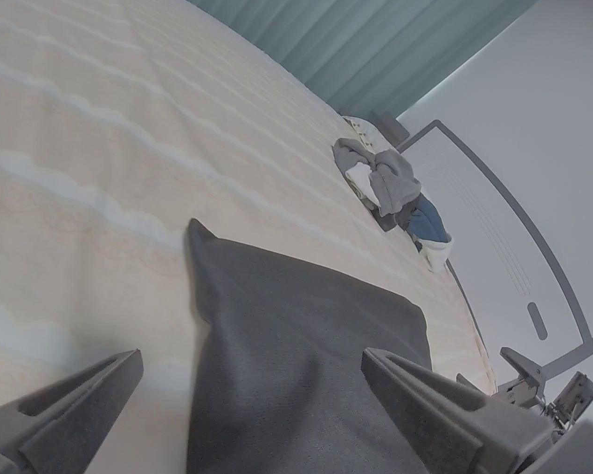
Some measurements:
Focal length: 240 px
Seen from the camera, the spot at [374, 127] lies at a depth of 50 in.
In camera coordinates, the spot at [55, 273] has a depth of 3 in.
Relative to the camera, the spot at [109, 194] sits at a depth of 4 in.
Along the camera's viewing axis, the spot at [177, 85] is 9 in out.
